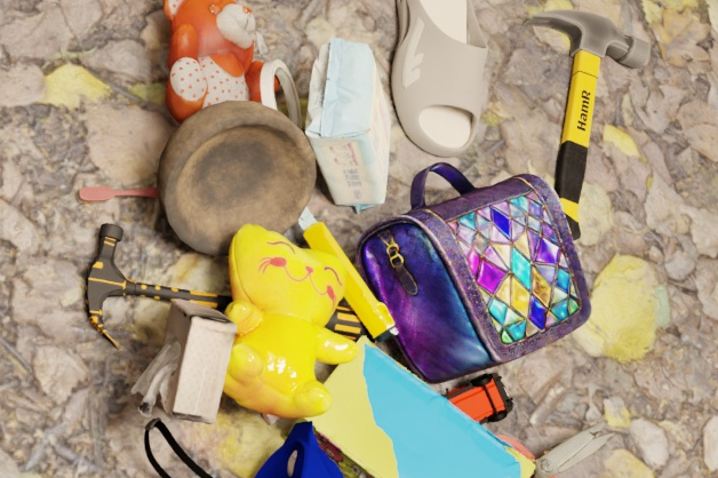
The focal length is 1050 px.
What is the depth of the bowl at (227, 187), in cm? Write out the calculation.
Edge pixels: (157, 177), (317, 177)
True size parallel to the image plane ≈ 16.2 cm
Size in pixels = 317 - 157 = 160 px
Depth = focal length · true size / size in pixels = 1050 · 16.2 / 160 = 106.3 cm
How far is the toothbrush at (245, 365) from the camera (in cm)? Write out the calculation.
Edge pixels: (236, 303), (249, 410)
True size parallel to the image plane ≈ 10.9 cm
Size in pixels = √((249 - 236)² + (410 - 303)²) = 108 px
Depth = focal length · true size / size in pixels = 1050 · 10.9 / 108 = 106.0 cm
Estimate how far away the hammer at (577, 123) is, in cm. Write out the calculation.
Edge pixels: (538, 13), (577, 238)
True size parallel to the image plane ≈ 28.4 cm
Size in pixels = √((577 - 538)² + (238 - 13)²) = 228 px
Depth = focal length · true size / size in pixels = 1050 · 28.4 / 228 = 130.8 cm
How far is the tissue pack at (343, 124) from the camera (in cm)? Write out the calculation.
Edge pixels: (356, 41), (342, 205)
True size parallel to the image plane ≈ 17.5 cm
Size in pixels = √((356 - 342)² + (205 - 41)²) = 165 px
Depth = focal length · true size / size in pixels = 1050 · 17.5 / 165 = 111.4 cm
